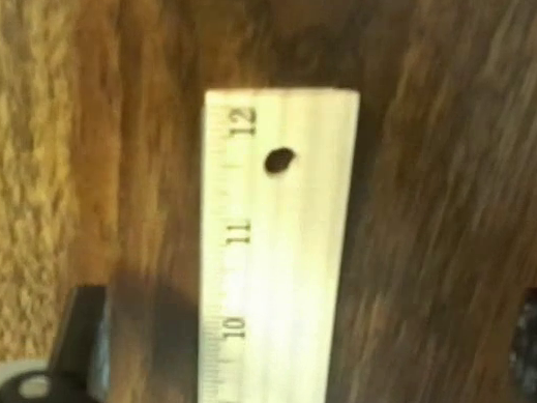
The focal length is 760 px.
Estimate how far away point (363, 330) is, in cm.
18.6
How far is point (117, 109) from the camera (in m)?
0.156
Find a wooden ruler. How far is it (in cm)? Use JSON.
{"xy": [277, 137], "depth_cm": 15.7}
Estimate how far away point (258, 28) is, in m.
0.150
